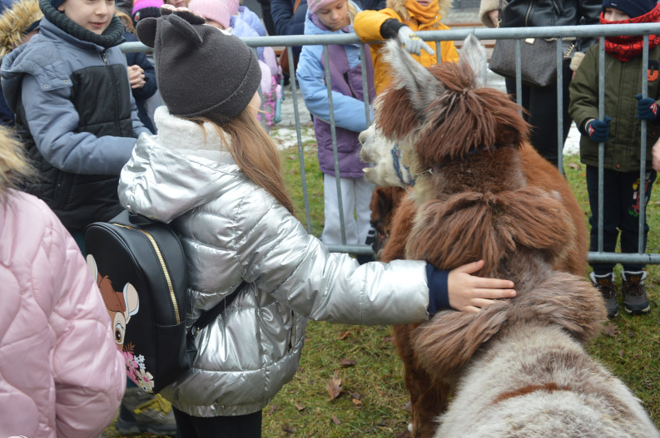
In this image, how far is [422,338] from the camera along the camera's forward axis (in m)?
2.07

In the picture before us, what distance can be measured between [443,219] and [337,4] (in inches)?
103

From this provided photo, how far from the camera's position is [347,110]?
4167 mm

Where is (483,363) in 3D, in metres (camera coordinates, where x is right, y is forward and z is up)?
(0.44, 1.88, -0.41)

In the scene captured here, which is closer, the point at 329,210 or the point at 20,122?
the point at 20,122

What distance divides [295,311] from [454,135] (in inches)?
29.9

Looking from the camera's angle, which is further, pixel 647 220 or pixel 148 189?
pixel 647 220

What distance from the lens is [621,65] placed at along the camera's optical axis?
3880mm

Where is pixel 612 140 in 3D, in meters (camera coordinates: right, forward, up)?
(1.71, 3.96, 0.48)

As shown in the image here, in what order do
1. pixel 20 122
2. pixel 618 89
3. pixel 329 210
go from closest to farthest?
pixel 20 122 < pixel 618 89 < pixel 329 210

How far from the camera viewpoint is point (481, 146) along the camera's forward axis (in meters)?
2.09

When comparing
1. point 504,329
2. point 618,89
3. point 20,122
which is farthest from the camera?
point 618,89

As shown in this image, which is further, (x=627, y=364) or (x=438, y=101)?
(x=627, y=364)

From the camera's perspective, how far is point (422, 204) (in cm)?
225

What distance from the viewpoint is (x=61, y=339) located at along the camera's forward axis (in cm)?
165

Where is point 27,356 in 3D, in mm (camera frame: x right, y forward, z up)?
(-702, 1547, -321)

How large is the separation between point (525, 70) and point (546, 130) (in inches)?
20.0

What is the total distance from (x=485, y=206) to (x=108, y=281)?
3.95 feet

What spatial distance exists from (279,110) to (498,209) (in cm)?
429

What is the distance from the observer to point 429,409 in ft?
8.91

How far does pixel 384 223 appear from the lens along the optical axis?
3592mm

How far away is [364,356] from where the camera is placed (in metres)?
4.00

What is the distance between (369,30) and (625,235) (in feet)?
6.93
